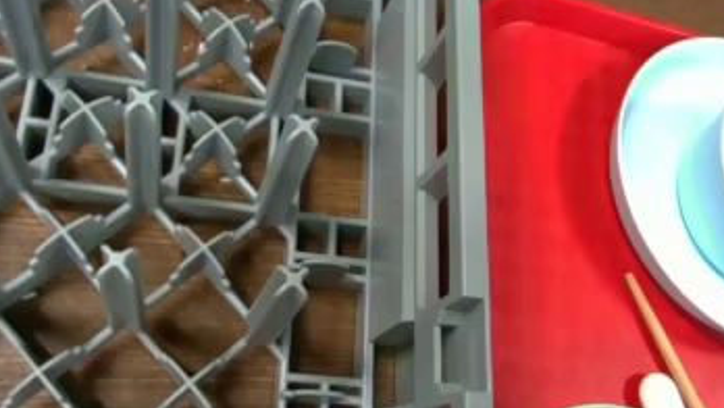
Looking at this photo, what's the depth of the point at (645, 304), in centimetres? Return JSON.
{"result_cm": 34}
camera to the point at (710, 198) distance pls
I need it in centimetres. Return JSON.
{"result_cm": 35}
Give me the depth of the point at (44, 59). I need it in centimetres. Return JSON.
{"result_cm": 28}
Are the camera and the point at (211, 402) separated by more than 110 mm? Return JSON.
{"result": true}
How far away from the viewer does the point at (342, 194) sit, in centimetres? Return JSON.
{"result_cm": 32}
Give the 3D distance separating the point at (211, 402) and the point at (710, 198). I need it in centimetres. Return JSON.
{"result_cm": 27}
